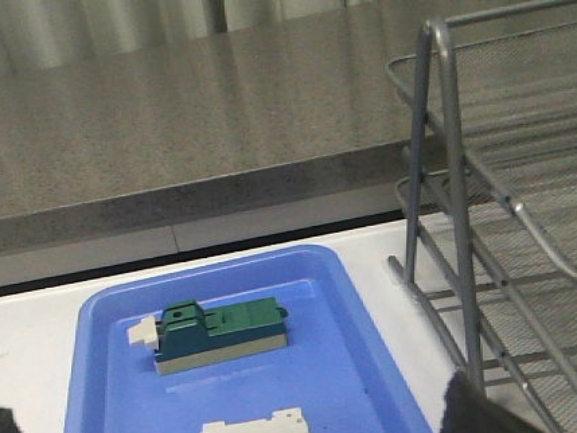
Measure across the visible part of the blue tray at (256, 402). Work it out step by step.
Real size ≈ 26.0 cm
Edges: (65, 425), (405, 385)
Apparent size = sqrt((405 - 65)^2 + (425 - 385)^2) = 342 px
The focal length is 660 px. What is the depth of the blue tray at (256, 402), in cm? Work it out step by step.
Distance from the camera = focal length * real size / apparent size = 660 * 26.0 / 342 = 50.2 cm
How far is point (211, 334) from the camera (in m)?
0.57
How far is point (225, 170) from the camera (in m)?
0.70
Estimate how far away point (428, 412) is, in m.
0.50
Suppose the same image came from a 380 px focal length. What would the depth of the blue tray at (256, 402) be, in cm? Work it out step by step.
Distance from the camera = focal length * real size / apparent size = 380 * 26.0 / 342 = 28.9 cm
